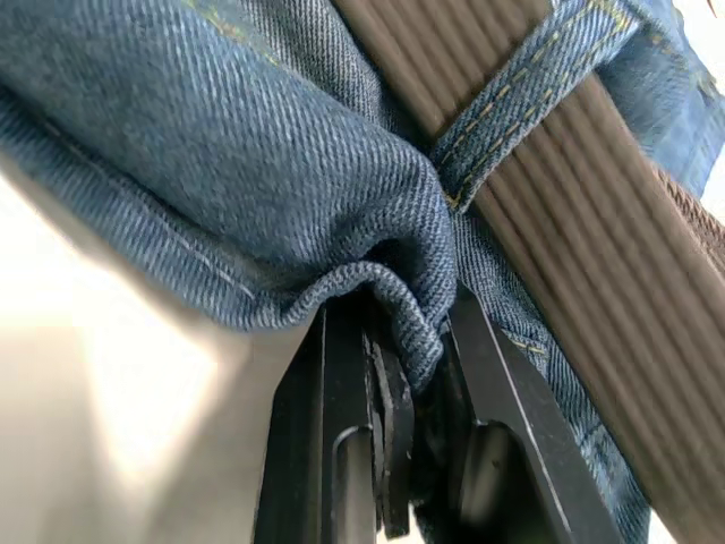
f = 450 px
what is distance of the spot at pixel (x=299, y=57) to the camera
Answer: Roughly 0.088 metres.
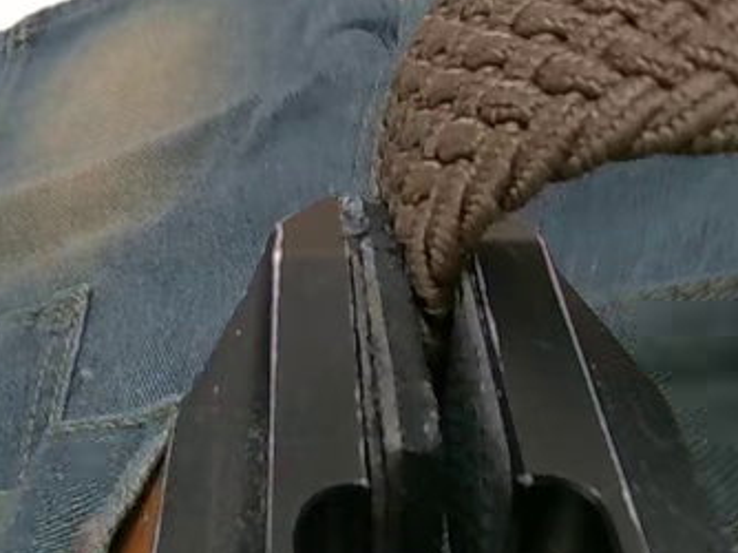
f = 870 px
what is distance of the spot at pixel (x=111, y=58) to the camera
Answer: Roughly 0.362 metres.
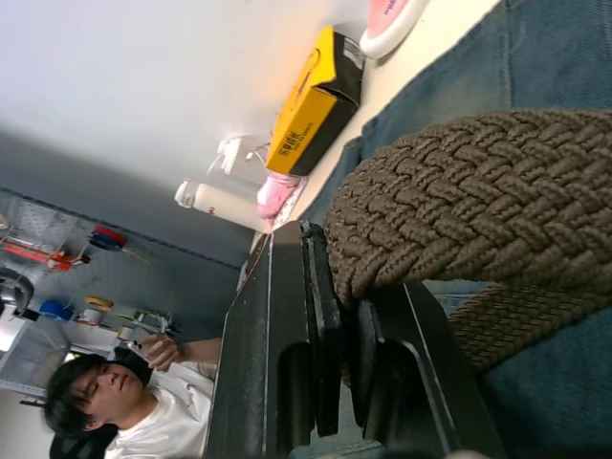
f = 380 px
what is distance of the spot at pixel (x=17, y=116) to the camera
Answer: Roughly 0.834 metres.
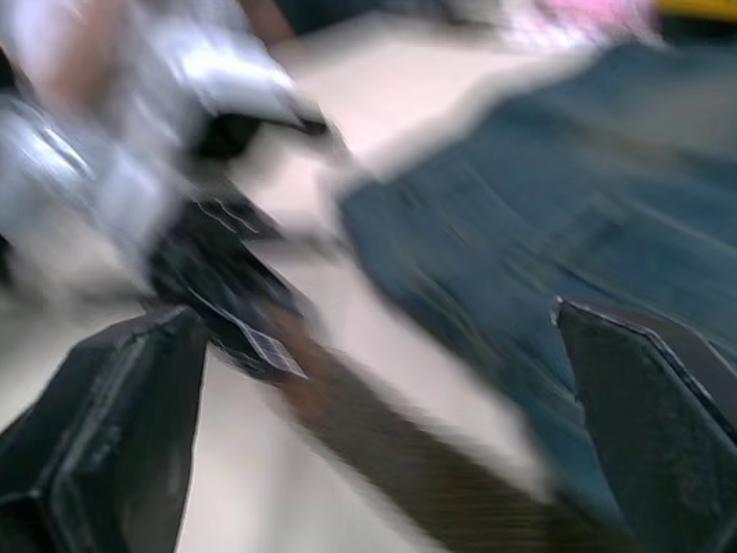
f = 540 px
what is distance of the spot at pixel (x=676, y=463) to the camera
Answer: Roughly 0.067 metres.
